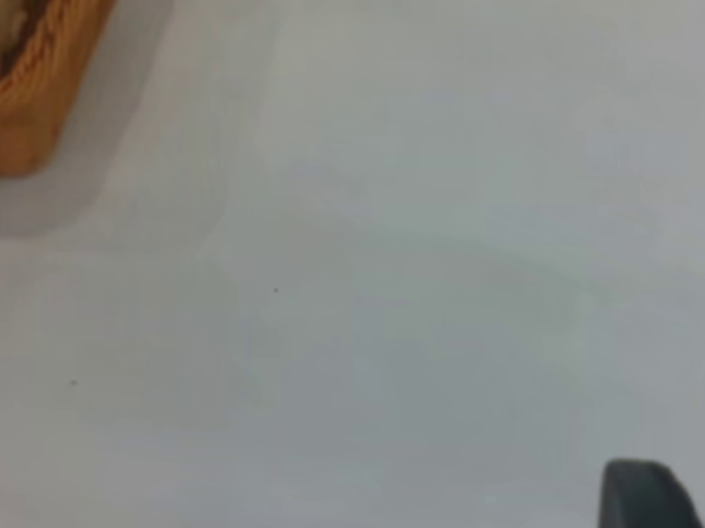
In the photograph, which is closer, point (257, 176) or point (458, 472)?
point (458, 472)

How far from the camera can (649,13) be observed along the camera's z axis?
610mm

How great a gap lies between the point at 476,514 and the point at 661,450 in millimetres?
96

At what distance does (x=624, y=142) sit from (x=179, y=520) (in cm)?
32.1

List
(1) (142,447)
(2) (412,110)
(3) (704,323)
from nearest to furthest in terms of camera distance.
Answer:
(1) (142,447), (3) (704,323), (2) (412,110)

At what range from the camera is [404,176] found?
530 mm

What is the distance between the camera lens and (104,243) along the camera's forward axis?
19.44 inches

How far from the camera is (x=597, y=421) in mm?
461

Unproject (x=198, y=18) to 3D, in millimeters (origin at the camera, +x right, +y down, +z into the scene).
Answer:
(-90, -145, 580)

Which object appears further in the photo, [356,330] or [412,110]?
[412,110]

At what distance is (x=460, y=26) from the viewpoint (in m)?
0.593

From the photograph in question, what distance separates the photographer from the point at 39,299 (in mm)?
475

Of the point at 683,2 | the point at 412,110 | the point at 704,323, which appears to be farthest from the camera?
the point at 683,2

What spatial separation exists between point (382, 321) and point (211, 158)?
0.435 ft

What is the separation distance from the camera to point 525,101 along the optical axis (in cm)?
56.5

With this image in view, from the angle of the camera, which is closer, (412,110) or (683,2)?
(412,110)

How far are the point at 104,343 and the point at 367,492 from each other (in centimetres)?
14.4

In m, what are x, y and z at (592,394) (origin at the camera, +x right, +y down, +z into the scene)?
(0.117, 0.064, 0.469)

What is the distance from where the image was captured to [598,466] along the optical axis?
17.70 inches

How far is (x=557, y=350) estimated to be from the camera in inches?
18.90

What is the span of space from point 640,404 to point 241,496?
0.642ft

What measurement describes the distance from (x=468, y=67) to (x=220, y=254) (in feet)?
0.631

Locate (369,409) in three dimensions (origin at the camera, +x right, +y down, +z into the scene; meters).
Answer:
(0.008, 0.069, 0.457)
